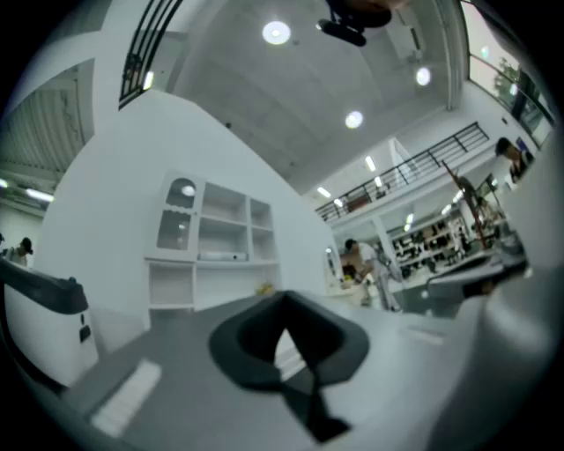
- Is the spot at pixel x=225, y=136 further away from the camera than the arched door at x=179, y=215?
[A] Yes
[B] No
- A
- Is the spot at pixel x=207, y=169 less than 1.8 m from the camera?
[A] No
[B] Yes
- B
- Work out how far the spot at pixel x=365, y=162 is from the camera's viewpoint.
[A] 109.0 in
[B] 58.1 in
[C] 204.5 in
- C
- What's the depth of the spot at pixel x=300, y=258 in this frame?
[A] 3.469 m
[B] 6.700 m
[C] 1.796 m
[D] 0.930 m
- C
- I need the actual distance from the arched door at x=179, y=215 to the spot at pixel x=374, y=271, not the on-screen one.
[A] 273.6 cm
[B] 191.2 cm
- A
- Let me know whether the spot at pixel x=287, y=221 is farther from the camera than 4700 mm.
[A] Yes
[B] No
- B
